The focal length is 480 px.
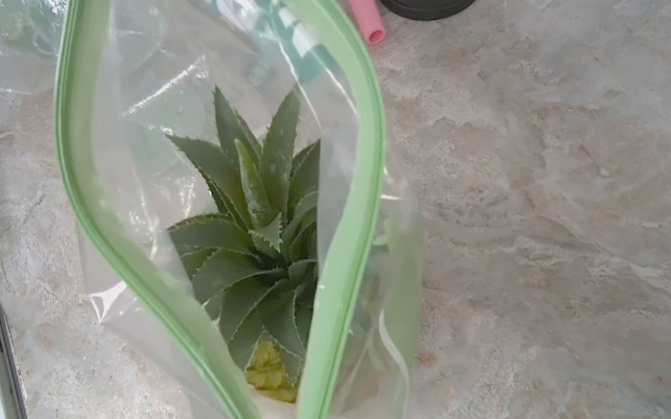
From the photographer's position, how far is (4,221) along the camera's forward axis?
1.590 feet

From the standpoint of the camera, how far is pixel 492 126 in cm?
48.0

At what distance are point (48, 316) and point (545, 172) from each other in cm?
47.9

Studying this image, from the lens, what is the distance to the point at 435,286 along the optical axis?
1.345 feet

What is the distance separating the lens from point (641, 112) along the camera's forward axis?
47.1 cm

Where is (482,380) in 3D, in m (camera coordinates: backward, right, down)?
(-0.372, 0.111, 0.125)

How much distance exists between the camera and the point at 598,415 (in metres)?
0.354

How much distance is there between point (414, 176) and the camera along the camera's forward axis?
463mm

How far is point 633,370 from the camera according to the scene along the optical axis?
14.45 inches

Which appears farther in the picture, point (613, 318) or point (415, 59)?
point (415, 59)

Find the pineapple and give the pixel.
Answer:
[255,231]

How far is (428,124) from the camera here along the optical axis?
0.489 metres

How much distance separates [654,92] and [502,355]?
0.279 meters

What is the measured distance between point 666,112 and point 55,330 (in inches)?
23.26

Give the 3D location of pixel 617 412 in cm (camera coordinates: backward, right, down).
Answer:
(-35.4, 20.1, 13.8)

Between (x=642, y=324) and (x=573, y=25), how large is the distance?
29.3cm
